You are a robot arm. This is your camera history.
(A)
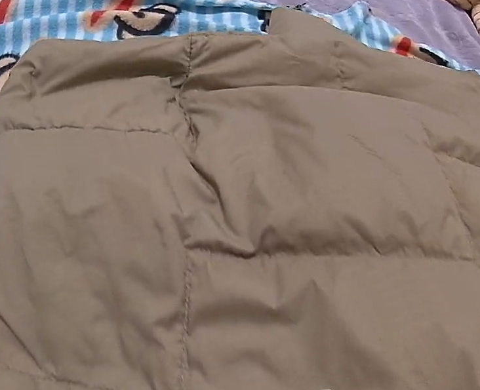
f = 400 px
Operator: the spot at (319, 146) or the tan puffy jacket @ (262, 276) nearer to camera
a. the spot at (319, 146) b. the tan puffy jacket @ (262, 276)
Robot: b
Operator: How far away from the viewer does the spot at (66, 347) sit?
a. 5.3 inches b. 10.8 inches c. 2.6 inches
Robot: a
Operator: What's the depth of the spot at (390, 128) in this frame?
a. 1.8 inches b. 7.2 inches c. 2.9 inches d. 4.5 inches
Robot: b
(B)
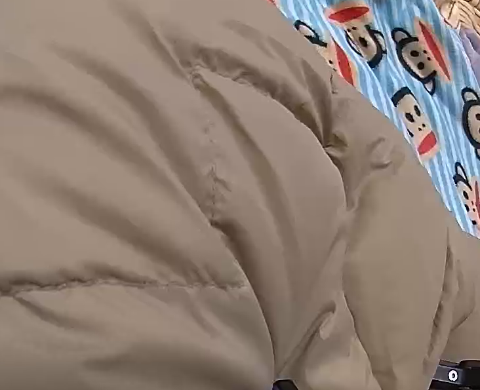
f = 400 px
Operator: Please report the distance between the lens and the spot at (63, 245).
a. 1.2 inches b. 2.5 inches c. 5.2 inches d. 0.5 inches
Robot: b
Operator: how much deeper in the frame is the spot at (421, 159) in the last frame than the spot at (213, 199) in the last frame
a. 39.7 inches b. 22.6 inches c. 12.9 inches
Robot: c
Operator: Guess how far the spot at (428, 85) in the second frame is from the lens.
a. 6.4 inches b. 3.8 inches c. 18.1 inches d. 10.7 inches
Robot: c
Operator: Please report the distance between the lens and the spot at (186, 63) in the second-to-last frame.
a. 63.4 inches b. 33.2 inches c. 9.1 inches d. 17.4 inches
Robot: c
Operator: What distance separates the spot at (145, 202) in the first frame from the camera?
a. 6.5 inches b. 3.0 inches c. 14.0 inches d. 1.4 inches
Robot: a
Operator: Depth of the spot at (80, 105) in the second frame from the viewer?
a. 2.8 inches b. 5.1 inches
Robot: a
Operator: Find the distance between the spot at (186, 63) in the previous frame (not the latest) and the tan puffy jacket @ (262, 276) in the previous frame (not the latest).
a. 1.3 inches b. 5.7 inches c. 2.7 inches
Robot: b
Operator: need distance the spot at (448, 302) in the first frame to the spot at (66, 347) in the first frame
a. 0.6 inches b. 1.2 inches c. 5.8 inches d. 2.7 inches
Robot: c
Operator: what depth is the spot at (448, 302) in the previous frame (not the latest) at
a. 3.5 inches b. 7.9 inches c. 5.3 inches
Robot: c
